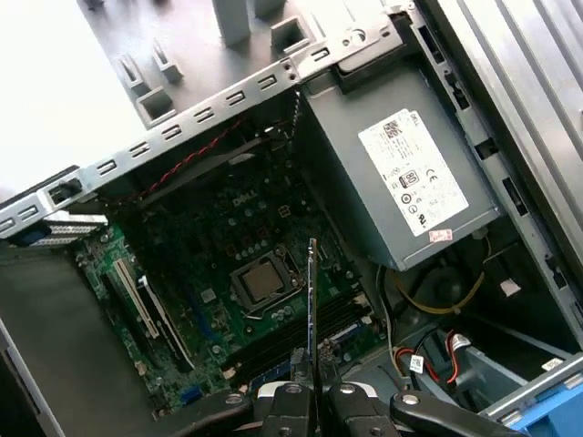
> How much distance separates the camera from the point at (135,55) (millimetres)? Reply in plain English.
The point at (135,55) appears at a camera distance of 381 mm.
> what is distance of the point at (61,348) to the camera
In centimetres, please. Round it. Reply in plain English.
From the lens, the point at (61,348) is about 29 cm away.
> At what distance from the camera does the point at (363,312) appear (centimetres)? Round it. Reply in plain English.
Looking through the camera, the point at (363,312) is about 36 cm away.
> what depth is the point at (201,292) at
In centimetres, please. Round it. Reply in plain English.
The range from the camera to the point at (201,292) is 37 cm.
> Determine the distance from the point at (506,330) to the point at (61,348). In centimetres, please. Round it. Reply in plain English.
From the point at (506,330) to the point at (61,348) it is 38 cm.
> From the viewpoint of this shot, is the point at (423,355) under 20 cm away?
no
